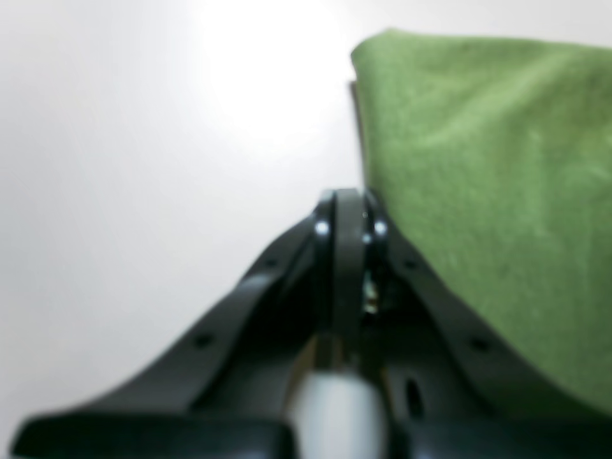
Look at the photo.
d(the point at <92, 80>, the point at <183, 62>) (cm)	3
the point at <92, 80> camera distance (cm)	12
the point at <610, 203> vs the point at <0, 303> nearer	point at <0, 303>
3D dist the point at <610, 203> to the point at <87, 202> (cm)	20
est. distance the point at <595, 286> to the point at <0, 303> (cm)	21
the point at <131, 122> depth value (cm)	12
lens-to-point at <87, 202> distance (cm)	12
distance from camera to the point at <183, 62> (cm)	12
